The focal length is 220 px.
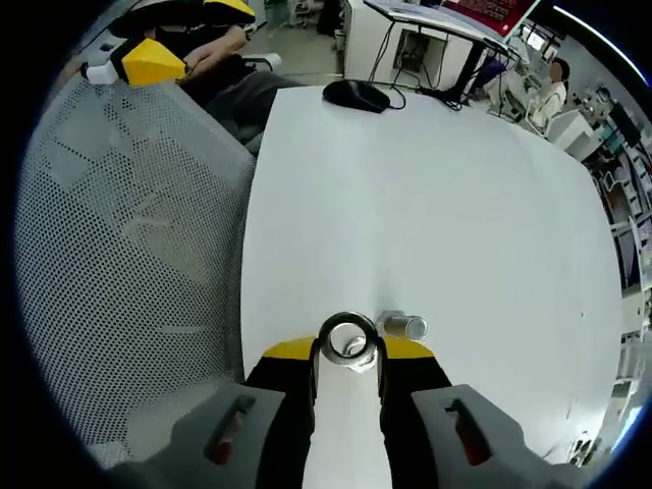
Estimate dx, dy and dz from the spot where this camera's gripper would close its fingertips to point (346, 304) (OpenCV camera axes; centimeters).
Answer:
(-0.3, 0.2, 7.2)

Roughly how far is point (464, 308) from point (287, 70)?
2238mm

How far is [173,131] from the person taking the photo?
0.141m

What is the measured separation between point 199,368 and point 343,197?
0.244m

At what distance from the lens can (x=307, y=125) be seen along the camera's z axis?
0.278 m

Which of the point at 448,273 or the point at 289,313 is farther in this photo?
the point at 448,273

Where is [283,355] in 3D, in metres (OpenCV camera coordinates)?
(-0.023, 0.047, 0.081)

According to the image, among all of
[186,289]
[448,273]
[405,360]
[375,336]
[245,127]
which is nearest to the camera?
[405,360]

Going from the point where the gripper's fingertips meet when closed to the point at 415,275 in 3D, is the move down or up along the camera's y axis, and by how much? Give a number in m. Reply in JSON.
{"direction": "up", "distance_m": 0.022}

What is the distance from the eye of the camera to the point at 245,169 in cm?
24.7

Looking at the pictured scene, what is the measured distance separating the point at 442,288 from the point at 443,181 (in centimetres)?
14.4

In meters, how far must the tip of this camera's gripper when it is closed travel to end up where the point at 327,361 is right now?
0.079

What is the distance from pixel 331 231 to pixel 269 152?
14.2 centimetres

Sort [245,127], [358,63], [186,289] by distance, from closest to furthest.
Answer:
[186,289] < [245,127] < [358,63]

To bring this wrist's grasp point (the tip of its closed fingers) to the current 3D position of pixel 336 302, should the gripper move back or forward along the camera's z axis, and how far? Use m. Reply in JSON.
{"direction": "forward", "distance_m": 0.072}

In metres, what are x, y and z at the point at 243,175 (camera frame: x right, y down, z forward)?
(-0.121, -0.087, 0.246)

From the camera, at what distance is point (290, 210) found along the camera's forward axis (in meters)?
0.230

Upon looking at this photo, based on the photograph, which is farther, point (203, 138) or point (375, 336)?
point (203, 138)

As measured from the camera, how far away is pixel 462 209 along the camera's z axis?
245 mm

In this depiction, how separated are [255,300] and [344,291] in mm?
89

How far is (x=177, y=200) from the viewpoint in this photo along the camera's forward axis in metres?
0.158

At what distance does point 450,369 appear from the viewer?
0.180 metres

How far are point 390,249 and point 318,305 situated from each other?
93mm

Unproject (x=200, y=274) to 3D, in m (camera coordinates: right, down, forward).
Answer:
(-0.139, 0.031, 0.183)

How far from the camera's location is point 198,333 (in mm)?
168

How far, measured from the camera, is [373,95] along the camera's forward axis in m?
0.285

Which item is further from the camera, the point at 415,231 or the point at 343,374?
the point at 415,231
